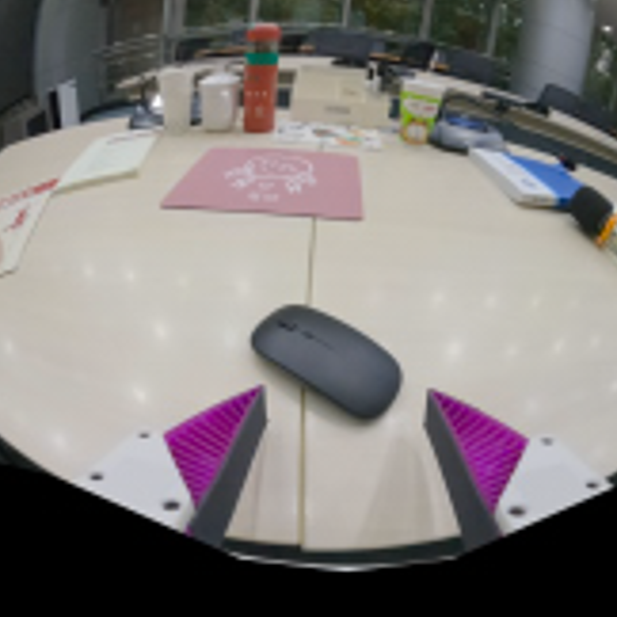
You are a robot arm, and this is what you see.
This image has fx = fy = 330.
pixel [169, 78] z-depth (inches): 19.1
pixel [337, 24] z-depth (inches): 137.9
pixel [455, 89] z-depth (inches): 54.8
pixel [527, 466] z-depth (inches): 3.2
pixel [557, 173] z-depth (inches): 20.8
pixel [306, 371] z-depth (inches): 8.4
